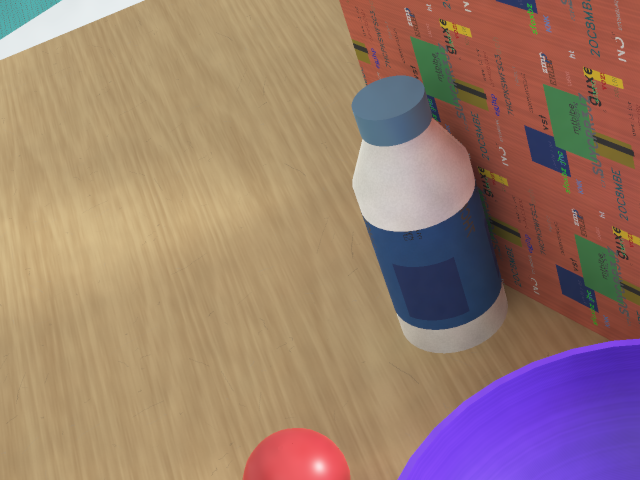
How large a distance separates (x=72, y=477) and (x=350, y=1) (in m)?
0.245

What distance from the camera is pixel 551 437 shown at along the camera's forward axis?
1.518ft

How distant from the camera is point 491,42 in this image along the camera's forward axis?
460 millimetres

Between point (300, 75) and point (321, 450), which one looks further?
point (300, 75)

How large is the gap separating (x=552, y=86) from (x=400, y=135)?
0.066 metres

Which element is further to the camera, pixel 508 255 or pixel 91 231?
pixel 91 231

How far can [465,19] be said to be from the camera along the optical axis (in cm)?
46.5

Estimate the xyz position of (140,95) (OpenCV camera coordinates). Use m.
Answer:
(-0.117, -0.094, 0.803)

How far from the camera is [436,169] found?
1.617 ft

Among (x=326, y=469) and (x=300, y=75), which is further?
(x=300, y=75)

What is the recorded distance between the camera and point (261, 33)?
2.687 feet

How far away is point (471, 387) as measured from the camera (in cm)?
52.8

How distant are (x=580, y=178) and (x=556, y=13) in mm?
75

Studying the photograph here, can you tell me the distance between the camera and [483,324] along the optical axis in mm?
541

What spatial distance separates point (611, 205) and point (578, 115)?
0.040m

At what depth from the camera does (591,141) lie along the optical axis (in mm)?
448

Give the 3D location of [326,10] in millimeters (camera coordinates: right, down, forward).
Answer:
(4, -152, 817)
